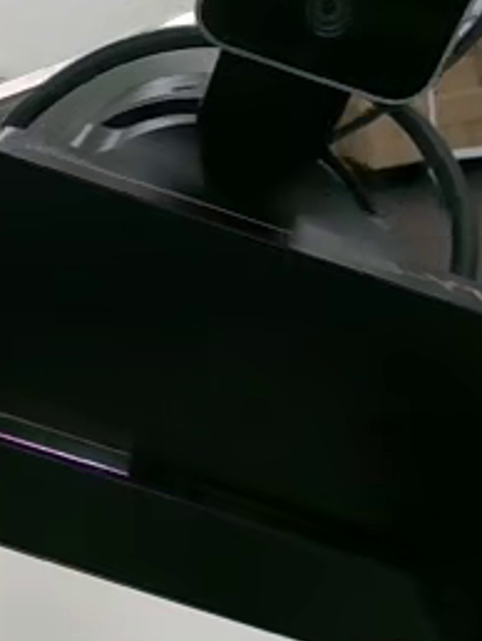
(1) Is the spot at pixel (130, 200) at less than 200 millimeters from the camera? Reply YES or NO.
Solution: YES
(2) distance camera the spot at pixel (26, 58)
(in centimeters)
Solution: 482.5 centimeters
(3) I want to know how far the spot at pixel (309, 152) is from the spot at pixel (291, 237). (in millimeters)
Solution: 48 millimeters
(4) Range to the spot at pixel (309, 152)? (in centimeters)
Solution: 18.7 centimeters
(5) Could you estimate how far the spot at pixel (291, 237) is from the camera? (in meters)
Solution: 0.144 meters
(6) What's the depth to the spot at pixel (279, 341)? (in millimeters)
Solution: 143 millimeters
